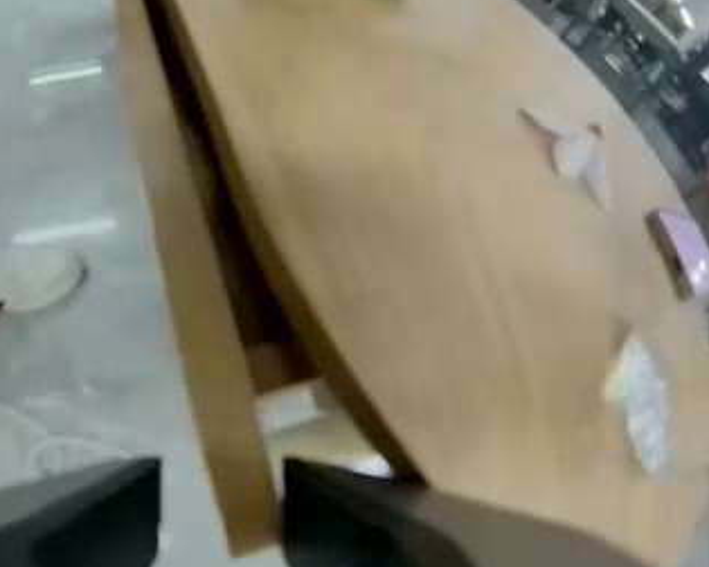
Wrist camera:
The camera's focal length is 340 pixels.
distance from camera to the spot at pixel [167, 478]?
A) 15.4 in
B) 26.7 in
A
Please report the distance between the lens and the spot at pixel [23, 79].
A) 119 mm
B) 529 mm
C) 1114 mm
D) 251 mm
B
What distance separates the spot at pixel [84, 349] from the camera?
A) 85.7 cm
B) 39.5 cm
B
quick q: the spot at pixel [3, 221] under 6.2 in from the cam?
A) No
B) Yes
A
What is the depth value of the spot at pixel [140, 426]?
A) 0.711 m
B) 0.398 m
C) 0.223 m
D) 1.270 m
B
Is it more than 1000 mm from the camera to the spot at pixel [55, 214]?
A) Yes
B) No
B
